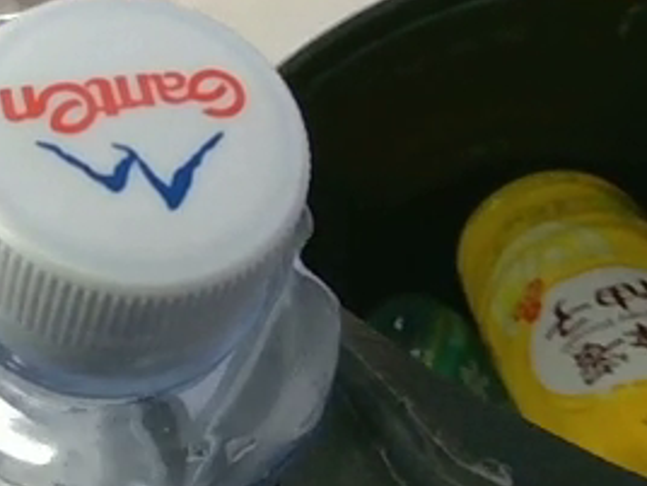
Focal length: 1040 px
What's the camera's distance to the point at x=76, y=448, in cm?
9.3 cm.

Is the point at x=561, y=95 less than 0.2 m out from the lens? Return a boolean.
False

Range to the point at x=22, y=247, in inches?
3.0 in.

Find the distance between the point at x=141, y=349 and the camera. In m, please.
0.084 m.

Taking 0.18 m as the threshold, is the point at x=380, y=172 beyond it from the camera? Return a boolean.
True

